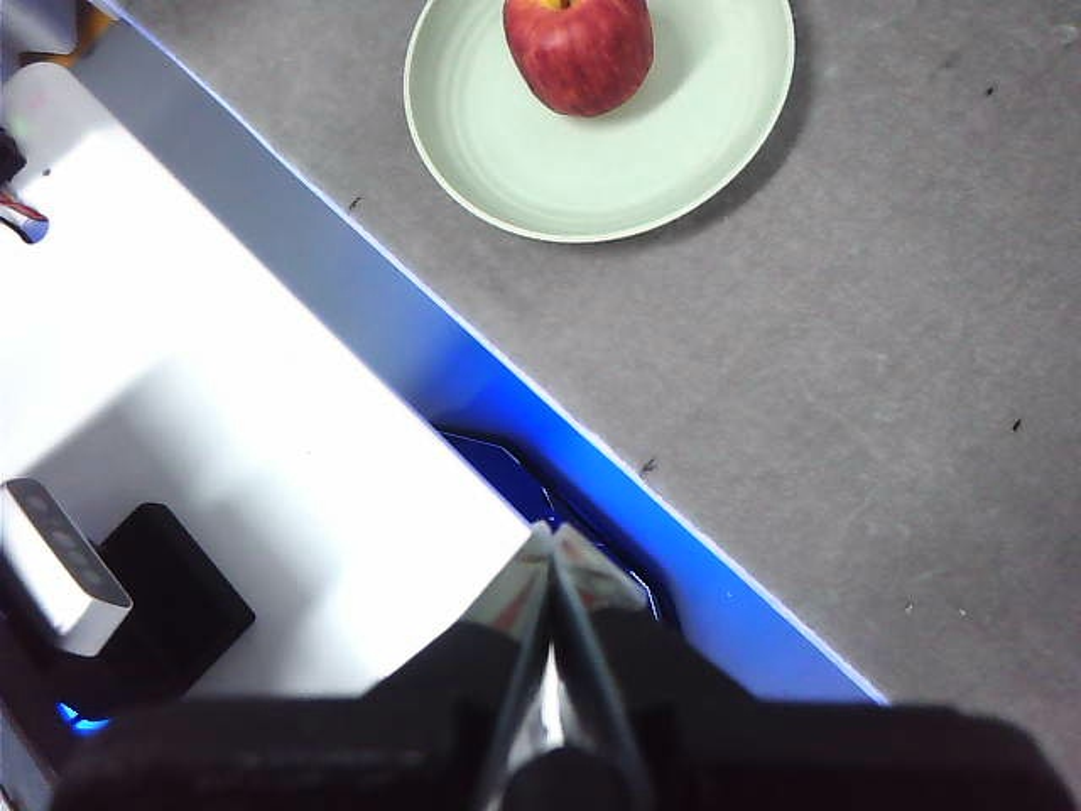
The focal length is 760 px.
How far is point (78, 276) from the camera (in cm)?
44.4
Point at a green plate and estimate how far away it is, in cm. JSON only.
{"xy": [558, 178], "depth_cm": 40.3}
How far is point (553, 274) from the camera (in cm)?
39.8
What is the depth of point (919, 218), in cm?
36.8
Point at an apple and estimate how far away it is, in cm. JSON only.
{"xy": [583, 51], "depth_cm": 35.3}
